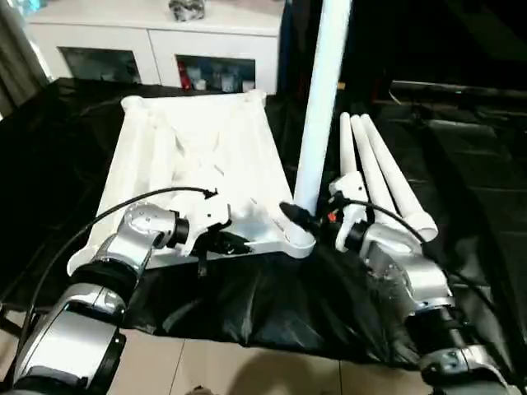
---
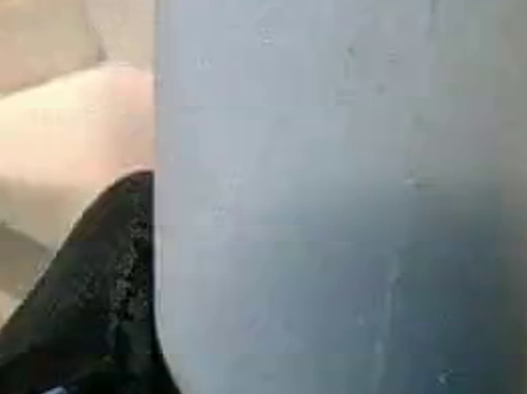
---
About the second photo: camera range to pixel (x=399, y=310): 62 mm.
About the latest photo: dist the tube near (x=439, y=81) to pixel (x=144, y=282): 39 mm.
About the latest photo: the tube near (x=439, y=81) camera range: 55 mm.
